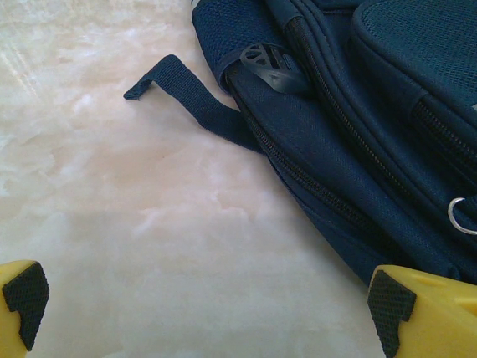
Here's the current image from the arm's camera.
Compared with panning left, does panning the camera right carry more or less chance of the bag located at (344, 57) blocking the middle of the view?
more

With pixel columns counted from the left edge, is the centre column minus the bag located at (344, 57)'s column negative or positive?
negative

